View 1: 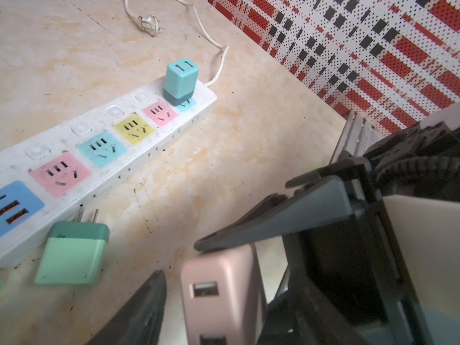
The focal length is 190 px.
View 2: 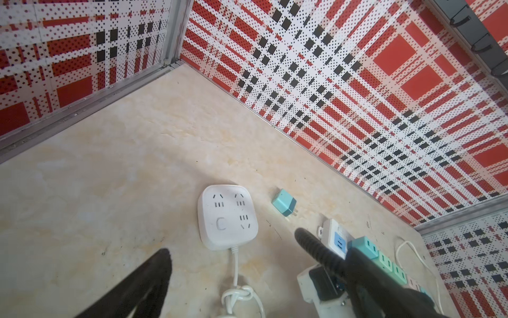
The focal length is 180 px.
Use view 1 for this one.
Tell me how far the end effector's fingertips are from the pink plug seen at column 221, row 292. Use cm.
approximately 1.8 centimetres

